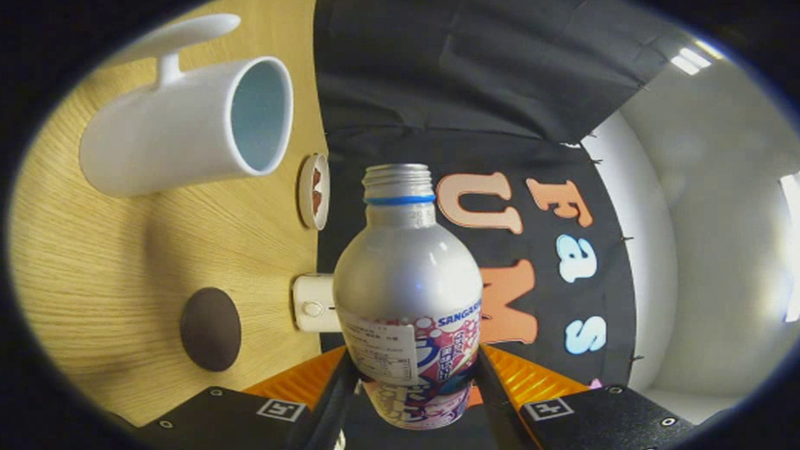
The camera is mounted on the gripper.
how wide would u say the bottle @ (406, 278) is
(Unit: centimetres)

6.0 centimetres or so.

